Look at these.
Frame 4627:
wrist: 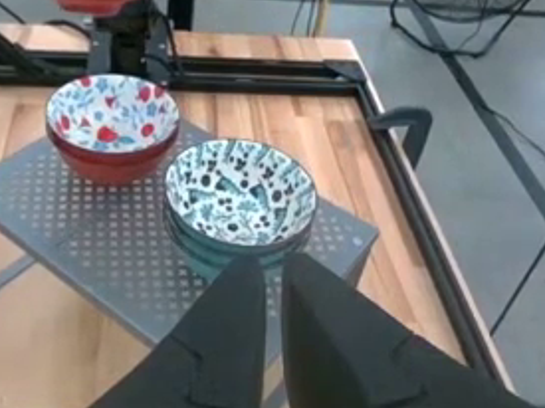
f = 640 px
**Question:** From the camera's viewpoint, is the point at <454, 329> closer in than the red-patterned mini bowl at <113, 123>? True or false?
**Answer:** False.

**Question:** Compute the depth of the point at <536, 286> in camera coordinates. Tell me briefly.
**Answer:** About 77.2 in from the camera.

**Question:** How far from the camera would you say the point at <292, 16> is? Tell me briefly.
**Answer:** Around 112.3 in.

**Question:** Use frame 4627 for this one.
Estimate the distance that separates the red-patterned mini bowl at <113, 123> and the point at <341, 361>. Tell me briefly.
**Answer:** About 20.5 in apart.

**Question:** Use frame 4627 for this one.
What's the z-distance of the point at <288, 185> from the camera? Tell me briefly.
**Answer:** About 20.2 in.

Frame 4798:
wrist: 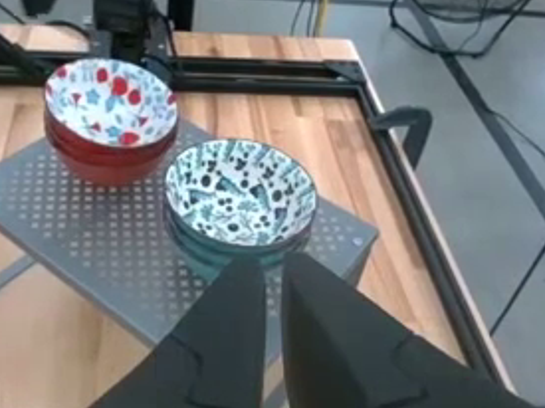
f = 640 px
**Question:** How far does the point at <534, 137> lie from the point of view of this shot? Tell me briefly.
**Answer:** The depth is 100.0 in.

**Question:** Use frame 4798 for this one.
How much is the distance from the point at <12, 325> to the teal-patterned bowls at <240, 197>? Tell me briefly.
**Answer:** About 11.8 in apart.

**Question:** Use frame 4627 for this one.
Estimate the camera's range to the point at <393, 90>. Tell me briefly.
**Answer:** Depth: 103.4 in.

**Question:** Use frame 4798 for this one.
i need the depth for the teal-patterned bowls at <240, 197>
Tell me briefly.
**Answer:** It's about 19.5 in away.

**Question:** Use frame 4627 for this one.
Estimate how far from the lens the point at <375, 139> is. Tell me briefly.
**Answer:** It's about 37.5 in away.

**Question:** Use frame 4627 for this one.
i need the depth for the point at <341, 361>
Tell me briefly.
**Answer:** Looks like 3.0 in.

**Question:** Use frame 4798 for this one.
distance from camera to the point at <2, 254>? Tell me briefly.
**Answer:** Roughly 27.2 in.

